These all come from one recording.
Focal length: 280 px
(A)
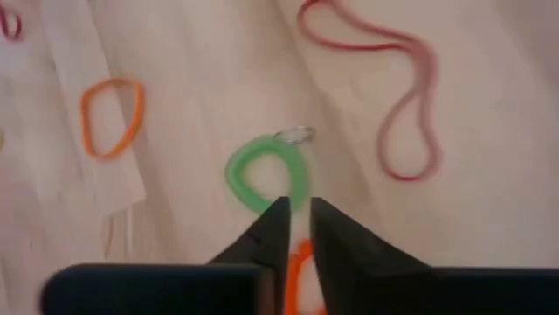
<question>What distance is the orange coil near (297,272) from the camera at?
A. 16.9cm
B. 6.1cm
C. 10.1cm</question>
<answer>A.</answer>
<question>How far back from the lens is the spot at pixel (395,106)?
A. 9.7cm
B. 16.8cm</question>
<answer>B.</answer>
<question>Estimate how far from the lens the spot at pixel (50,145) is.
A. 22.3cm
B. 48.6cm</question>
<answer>A.</answer>
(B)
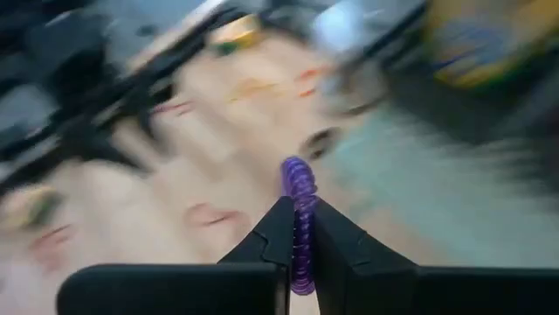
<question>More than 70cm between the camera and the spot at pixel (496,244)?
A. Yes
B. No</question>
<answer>B.</answer>
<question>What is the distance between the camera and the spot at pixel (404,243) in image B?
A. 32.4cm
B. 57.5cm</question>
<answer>A.</answer>
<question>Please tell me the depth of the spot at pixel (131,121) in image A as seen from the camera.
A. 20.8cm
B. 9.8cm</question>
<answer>A.</answer>
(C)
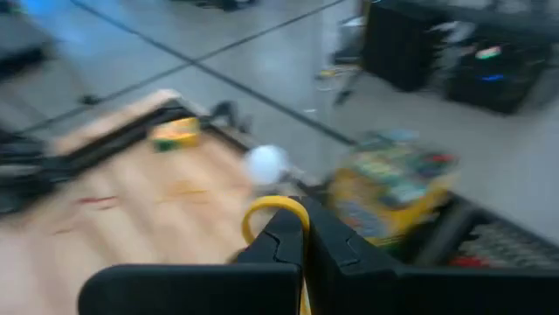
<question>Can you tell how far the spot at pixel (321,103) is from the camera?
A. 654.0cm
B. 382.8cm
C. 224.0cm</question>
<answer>C.</answer>
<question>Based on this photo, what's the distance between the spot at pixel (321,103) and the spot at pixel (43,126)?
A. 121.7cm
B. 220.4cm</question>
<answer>B.</answer>
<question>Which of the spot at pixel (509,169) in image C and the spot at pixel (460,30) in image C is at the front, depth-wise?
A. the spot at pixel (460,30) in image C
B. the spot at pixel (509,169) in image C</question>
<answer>B.</answer>
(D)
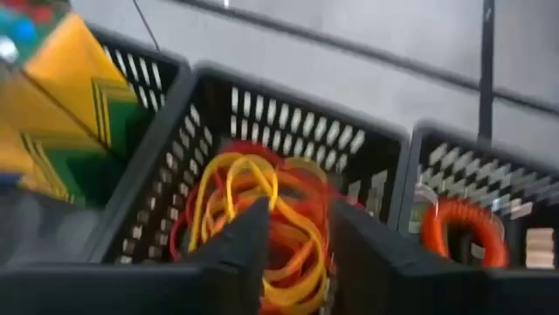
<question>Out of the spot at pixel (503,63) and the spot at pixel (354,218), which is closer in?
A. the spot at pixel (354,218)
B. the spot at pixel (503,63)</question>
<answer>A.</answer>
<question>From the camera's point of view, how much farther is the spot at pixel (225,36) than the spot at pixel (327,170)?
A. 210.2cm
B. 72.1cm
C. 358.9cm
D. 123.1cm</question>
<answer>D.</answer>
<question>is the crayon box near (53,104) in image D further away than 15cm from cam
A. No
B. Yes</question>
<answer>A.</answer>
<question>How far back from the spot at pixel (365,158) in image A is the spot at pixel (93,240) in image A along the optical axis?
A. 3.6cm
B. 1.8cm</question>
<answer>A.</answer>
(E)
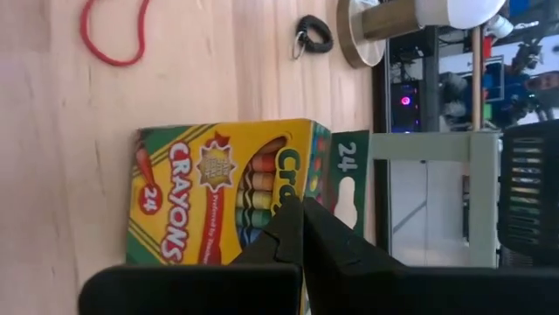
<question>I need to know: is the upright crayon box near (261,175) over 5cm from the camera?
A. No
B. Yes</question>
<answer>B.</answer>
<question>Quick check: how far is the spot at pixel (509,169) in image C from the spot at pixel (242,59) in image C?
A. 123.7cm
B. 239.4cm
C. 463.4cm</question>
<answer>B.</answer>
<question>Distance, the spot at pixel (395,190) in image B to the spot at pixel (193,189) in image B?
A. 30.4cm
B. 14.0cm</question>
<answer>A.</answer>
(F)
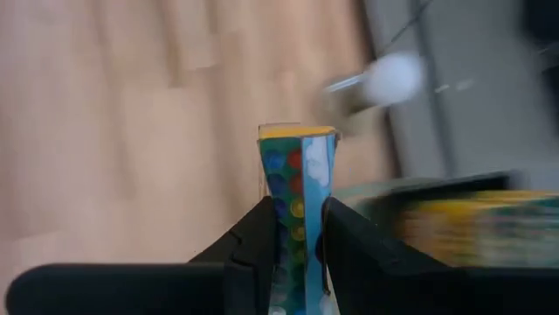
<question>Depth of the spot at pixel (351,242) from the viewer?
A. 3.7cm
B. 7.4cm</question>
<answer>B.</answer>
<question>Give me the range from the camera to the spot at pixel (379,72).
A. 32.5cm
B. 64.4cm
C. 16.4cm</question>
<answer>A.</answer>
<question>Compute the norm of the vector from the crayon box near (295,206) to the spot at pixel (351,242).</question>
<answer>2.5cm</answer>
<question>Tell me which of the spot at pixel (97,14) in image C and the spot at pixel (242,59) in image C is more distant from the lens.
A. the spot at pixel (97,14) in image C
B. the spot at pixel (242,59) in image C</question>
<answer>A.</answer>
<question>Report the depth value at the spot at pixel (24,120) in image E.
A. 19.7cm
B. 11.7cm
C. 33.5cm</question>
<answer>B.</answer>
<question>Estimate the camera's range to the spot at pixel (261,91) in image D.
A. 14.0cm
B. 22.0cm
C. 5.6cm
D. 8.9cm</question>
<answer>A.</answer>
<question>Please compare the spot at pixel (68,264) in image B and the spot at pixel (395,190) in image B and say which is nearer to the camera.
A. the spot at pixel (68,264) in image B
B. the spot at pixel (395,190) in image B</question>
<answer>B.</answer>
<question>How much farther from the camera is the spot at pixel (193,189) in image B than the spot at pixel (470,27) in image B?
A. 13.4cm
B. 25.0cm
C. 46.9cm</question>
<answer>B.</answer>
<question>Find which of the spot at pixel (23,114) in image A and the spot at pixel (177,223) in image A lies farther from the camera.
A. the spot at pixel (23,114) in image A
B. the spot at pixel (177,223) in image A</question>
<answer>A.</answer>
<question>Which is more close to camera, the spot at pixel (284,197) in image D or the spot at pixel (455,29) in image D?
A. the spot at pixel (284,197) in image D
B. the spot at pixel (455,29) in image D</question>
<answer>A.</answer>
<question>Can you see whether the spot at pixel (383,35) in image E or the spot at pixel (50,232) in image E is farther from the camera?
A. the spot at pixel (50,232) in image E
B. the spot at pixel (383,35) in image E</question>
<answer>B.</answer>
